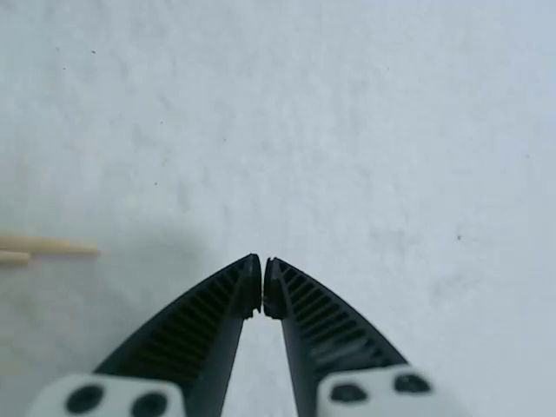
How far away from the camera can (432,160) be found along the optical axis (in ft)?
0.75

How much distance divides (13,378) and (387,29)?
0.24 m

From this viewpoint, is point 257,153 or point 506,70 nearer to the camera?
point 257,153

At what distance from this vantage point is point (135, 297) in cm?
15.4

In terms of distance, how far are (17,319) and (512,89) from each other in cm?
29.9

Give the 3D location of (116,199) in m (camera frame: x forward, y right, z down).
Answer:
(0.153, -0.066, -0.004)

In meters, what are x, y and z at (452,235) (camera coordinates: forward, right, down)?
(0.229, 0.096, 0.016)

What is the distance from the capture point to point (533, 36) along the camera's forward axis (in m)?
0.28

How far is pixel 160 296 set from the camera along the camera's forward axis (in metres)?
0.16

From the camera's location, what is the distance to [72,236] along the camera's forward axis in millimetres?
148

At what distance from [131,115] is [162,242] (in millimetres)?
53

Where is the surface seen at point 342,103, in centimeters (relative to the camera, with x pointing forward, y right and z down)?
(20.8, 2.9, -5.6)

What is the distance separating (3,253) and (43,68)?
71mm

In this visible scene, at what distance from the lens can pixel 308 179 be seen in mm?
193

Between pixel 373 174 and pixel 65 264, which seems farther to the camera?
pixel 373 174

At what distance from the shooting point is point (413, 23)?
238mm

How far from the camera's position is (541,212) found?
257mm

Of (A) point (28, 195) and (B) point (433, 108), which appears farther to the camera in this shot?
(B) point (433, 108)

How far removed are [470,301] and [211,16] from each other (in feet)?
0.68

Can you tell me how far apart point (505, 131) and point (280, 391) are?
0.21 m

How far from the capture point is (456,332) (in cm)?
22.2
